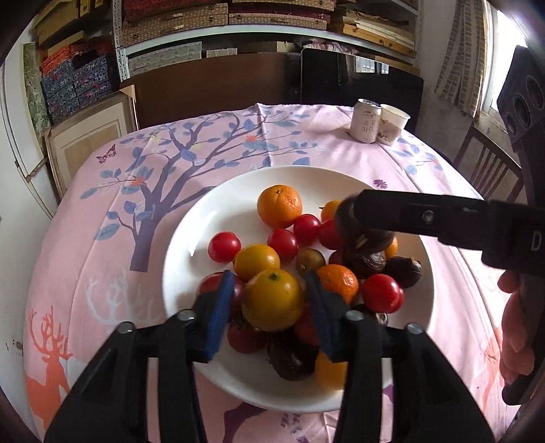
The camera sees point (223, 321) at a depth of 8.8 cm.
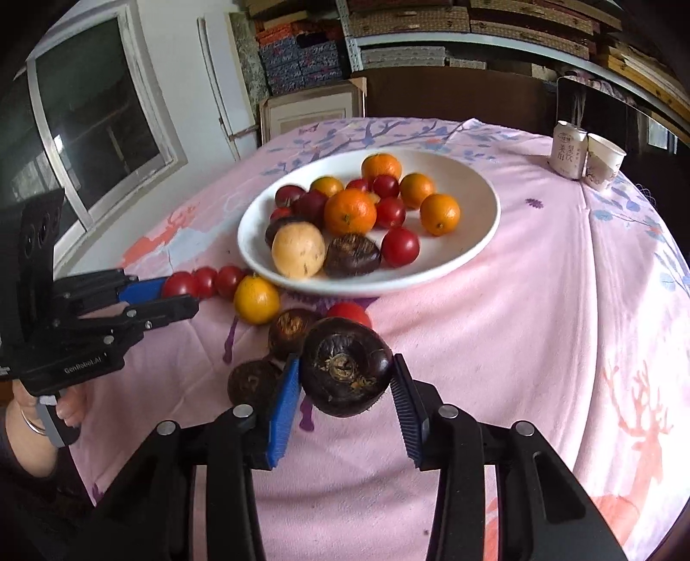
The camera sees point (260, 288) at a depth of 18.9 cm.
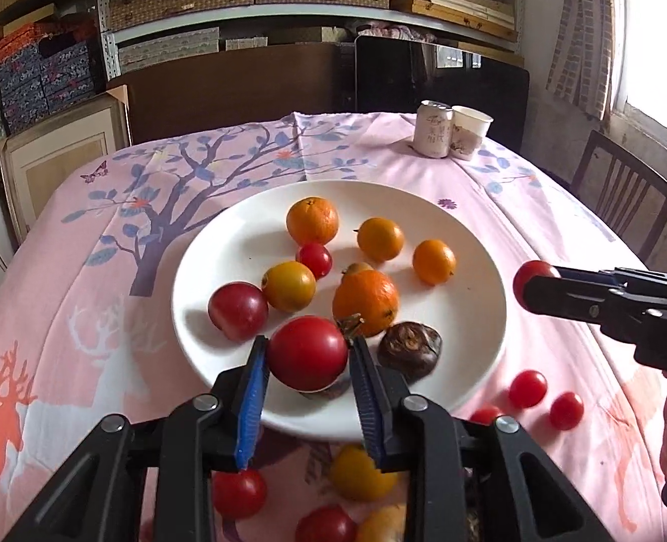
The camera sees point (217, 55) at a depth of 86.8 cm.
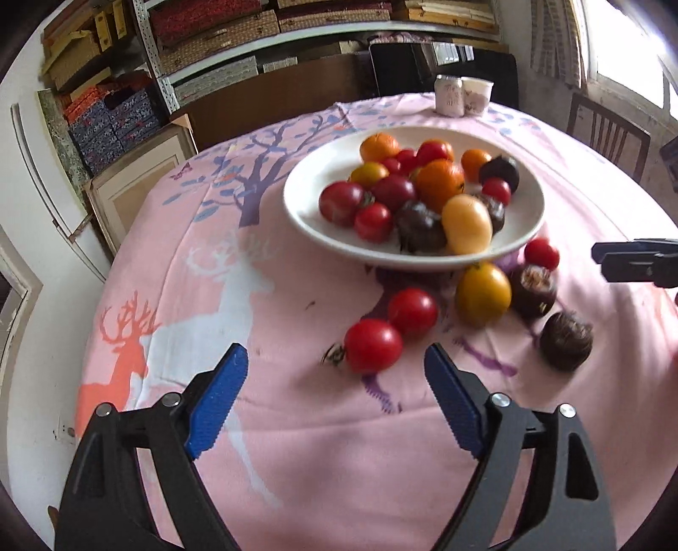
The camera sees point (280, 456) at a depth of 11.7 cm.
